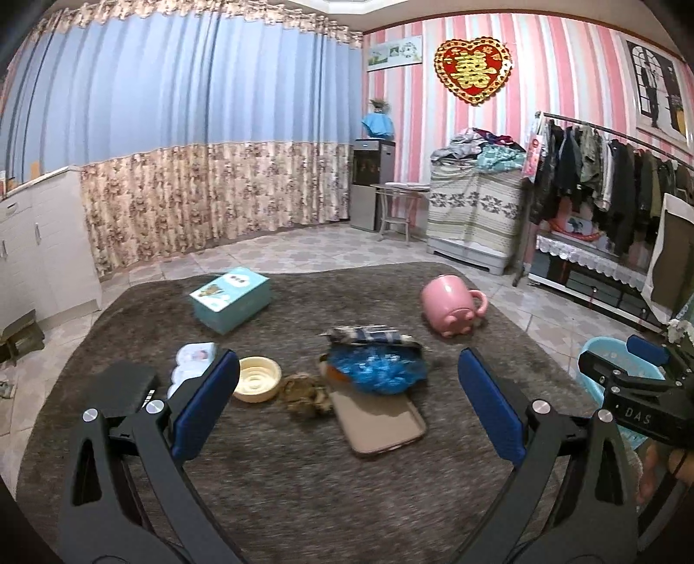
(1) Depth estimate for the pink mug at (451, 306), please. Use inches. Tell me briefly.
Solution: The pink mug at (451, 306) appears at a camera distance of 13.7 inches.
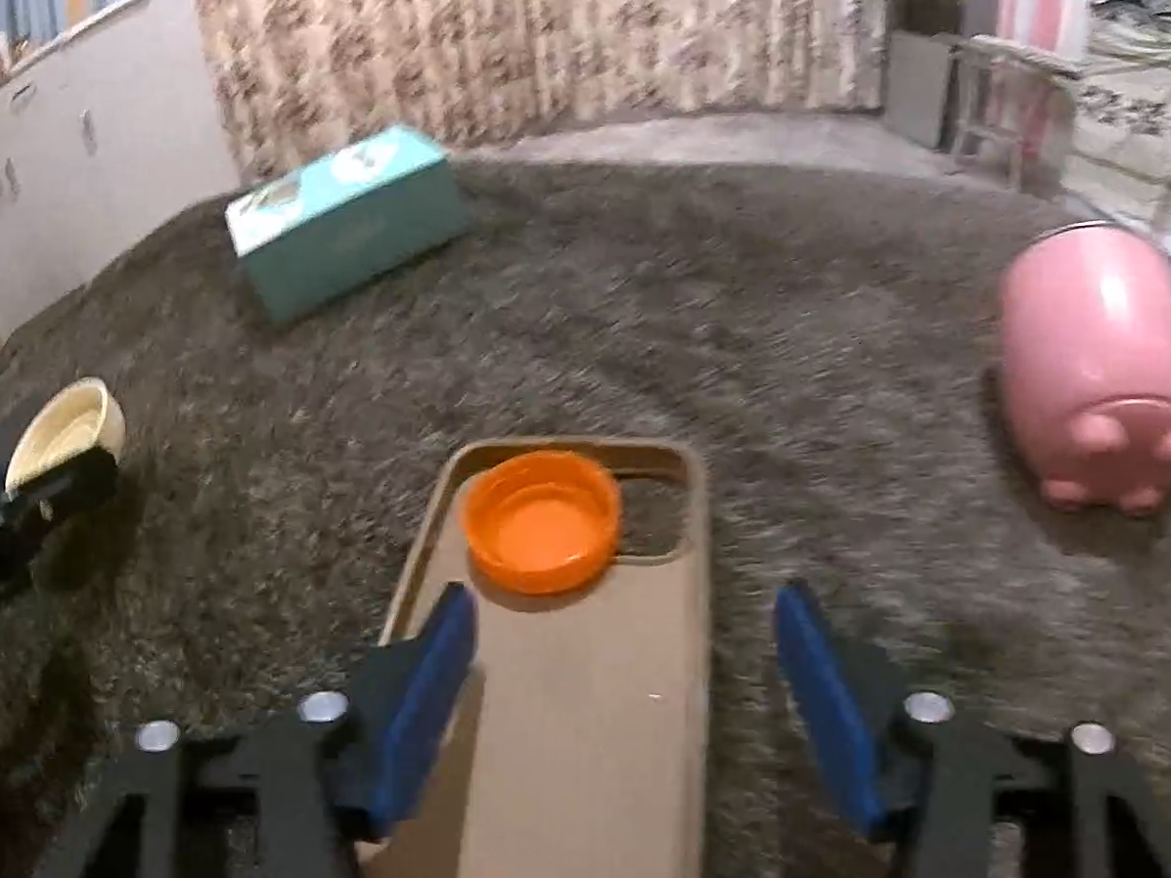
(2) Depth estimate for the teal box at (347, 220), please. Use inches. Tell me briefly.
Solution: The teal box at (347, 220) appears at a camera distance of 9.4 inches.
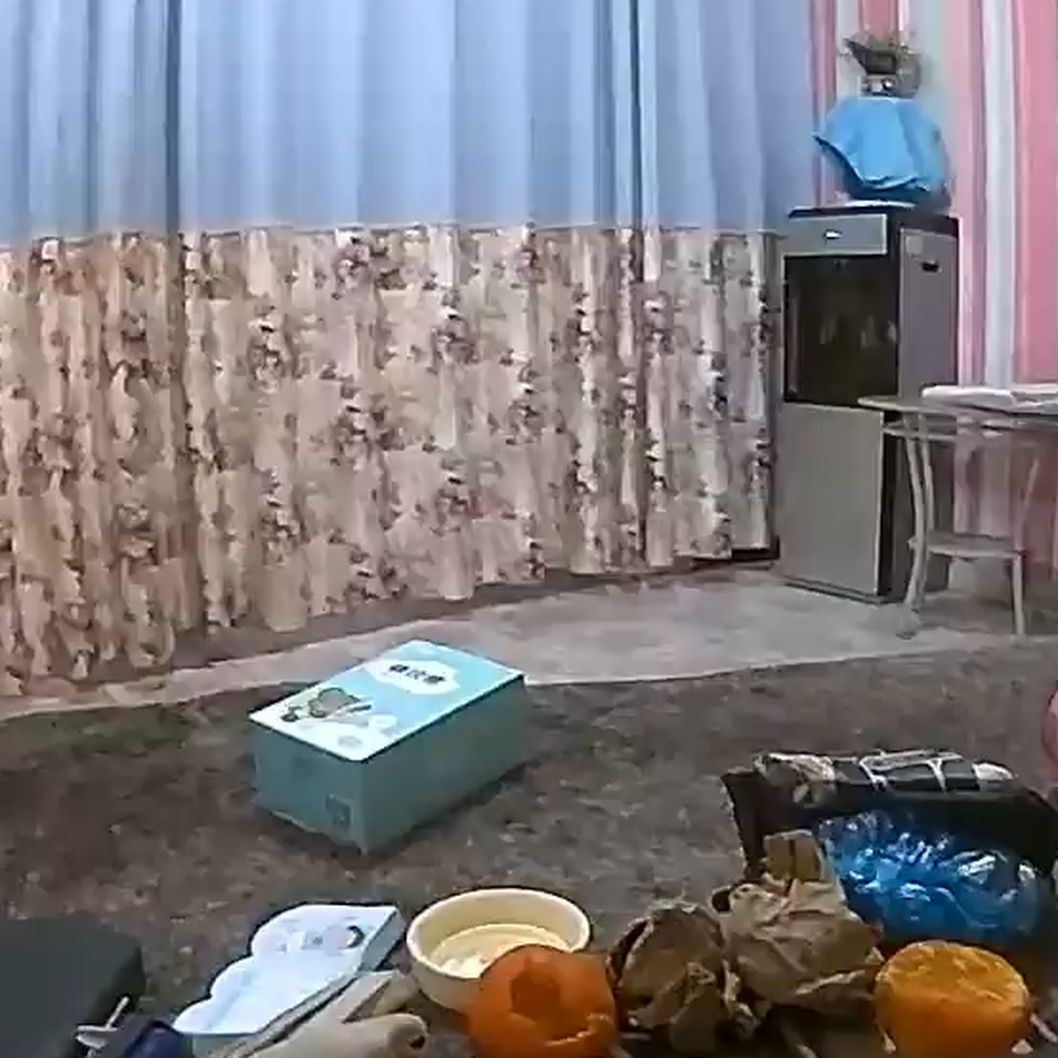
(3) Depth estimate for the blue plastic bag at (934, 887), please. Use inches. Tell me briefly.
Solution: The blue plastic bag at (934, 887) appears at a camera distance of 14.3 inches.
